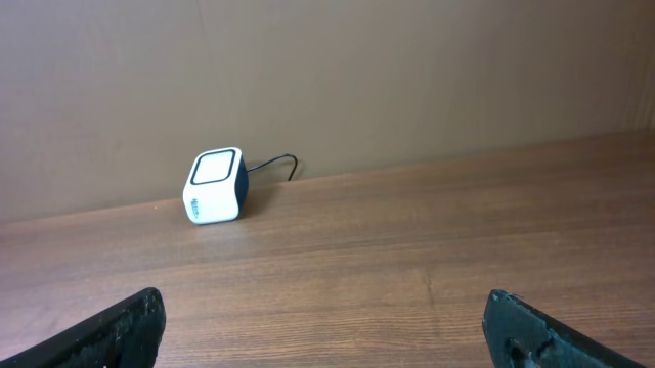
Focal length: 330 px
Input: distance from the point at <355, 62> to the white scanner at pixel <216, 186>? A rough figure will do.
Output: about 12 inches
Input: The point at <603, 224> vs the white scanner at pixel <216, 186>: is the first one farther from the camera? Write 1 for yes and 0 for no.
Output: 0
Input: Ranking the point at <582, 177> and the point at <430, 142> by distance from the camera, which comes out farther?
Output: the point at <430, 142>
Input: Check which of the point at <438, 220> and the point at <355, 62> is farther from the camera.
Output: the point at <355, 62>
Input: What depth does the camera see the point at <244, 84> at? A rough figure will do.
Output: about 23 inches
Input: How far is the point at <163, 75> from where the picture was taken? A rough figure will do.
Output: about 23 inches
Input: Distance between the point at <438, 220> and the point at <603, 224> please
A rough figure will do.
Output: about 7 inches
